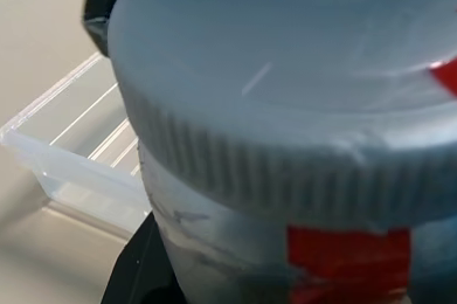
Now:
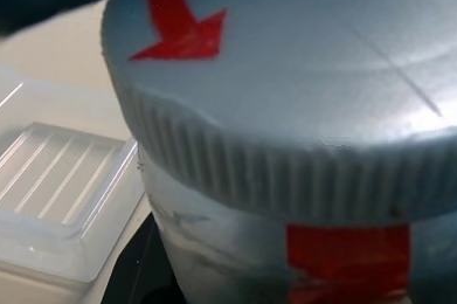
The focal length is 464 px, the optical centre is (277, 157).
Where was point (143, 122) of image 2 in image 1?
on the gripper
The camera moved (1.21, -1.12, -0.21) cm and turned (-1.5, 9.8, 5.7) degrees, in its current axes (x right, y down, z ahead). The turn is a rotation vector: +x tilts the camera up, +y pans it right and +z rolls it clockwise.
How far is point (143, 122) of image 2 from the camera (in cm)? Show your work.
In image 1: it moves with the camera, so can't triangulate
Depth ≈ 5.4 cm
